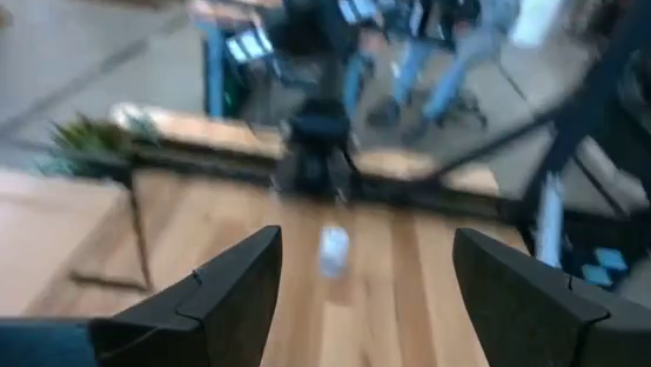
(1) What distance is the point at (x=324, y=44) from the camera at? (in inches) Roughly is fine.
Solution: Estimated at 16 inches.
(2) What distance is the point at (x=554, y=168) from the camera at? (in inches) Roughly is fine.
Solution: It's 22 inches away.
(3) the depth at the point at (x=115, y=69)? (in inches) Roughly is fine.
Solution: About 103 inches from the camera.
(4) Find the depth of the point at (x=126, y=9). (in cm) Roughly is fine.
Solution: Roughly 362 centimetres from the viewpoint.
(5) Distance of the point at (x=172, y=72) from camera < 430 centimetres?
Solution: yes
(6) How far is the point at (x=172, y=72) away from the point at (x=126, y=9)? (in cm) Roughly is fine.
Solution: Roughly 147 centimetres.
